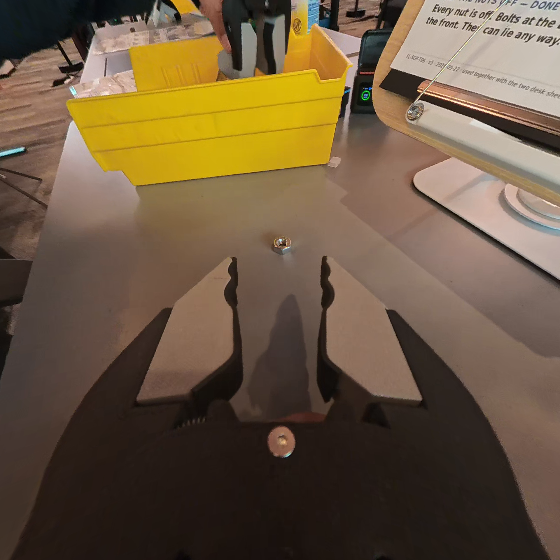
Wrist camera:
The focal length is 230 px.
point-to-point distance the grey counter located at (121, 257)–the nut located at (282, 245): 16.7 cm
the surface at (460, 230) distance from lens: 23.1 cm
depth reading for the grey counter located at (121, 257): 24.4 cm
sensor-to-nut located at (282, 245) distance: 23.6 cm
larger camera distance the surface at (163, 351) or the surface at (297, 306): the surface at (297, 306)
distance between the surface at (81, 44) and the surface at (481, 57): 447.8 cm
the surface at (486, 208) distance from viewpoint: 24.0 cm
viewer distance to the surface at (81, 45): 279.5 cm
